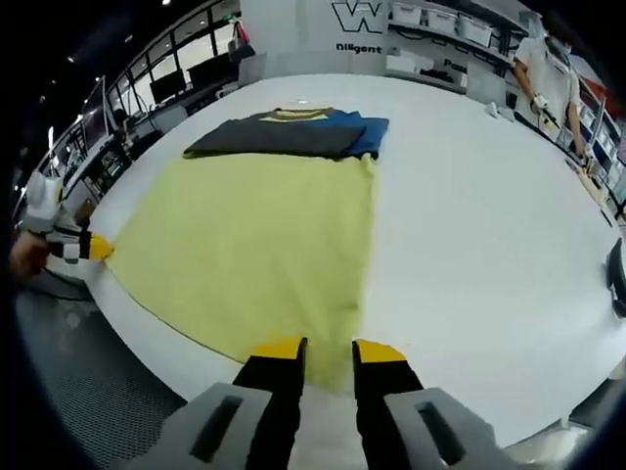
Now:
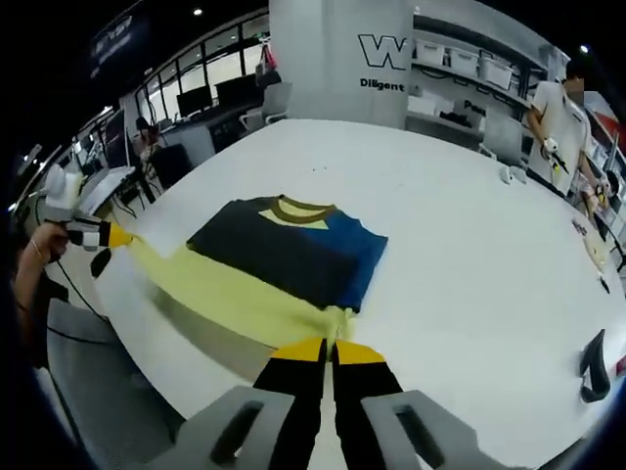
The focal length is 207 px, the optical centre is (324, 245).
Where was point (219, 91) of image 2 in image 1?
[192, 75]
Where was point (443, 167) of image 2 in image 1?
[431, 96]
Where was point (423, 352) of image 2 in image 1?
[470, 218]
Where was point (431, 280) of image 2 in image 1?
[449, 158]
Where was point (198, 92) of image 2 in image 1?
[171, 77]
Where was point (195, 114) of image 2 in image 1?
[169, 99]
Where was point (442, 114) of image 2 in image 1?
[422, 71]
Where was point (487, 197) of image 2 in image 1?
[480, 119]
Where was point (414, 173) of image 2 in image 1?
[404, 97]
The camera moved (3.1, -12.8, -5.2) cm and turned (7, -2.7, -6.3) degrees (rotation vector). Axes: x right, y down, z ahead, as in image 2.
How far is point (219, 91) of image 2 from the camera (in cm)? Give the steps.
In image 1: (192, 75)
Lens distortion: too large to triangulate
Depth by eye ≈ 252.2 cm
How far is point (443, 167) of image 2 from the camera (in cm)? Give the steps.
In image 1: (431, 96)
Lens distortion: too large to triangulate
Depth by eye ≈ 56.6 cm
